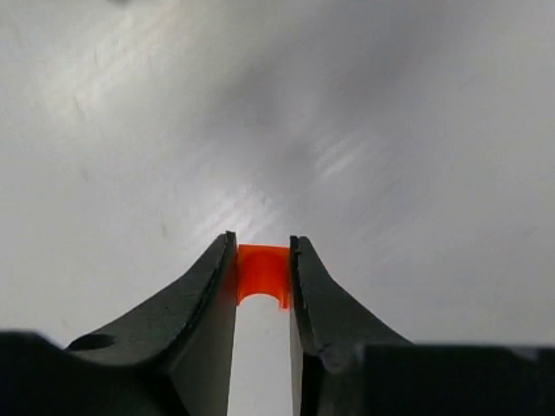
How far from the camera would you say the point at <452, 280> is? Roughly is fine. Reply in plain English.
The point at <452, 280> has a depth from the camera of 0.26 m.
Measure how far the point at <228, 85> and the point at <463, 322> are from each other. Roughly is fine. Reply in plain English.
The vector from the point at <228, 85> to the point at <463, 322> has a length of 0.17 m.
How far does the point at <379, 78> sit from the point at <344, 211>? Roughly is fine. Reply in plain English.
The 3D distance between the point at <344, 211> and the point at <379, 78> comes to 0.06 m.
What's the depth of the point at <228, 85> in this frame? Roughly is fine. Reply in plain English.
Looking through the camera, the point at <228, 85> is about 0.22 m away.
